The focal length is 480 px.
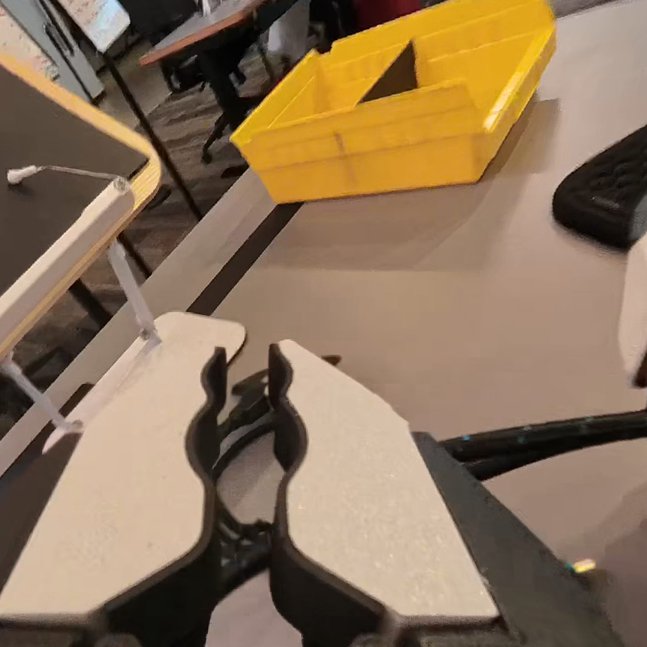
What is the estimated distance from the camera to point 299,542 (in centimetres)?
6.9

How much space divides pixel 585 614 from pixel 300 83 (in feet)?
2.432

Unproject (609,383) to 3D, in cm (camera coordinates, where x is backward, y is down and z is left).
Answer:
(-32.3, 4.1, -16.9)

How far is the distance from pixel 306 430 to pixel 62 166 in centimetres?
42.5

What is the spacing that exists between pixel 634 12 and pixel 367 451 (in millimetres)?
759

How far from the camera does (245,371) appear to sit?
0.453 meters

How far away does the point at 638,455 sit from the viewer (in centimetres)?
28.4

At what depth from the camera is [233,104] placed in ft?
8.665

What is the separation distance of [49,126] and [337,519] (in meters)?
0.485

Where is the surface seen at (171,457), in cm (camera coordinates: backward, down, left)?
(-8.2, 2.5, 2.8)

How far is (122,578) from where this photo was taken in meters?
0.059

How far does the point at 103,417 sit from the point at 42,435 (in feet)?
1.673

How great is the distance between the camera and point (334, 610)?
0.063 metres

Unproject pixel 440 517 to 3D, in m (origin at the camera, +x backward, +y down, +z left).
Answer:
(-0.076, 0.031, -0.018)

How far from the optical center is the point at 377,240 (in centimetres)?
53.0

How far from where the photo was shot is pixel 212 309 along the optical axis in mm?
557

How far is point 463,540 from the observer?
0.238 ft
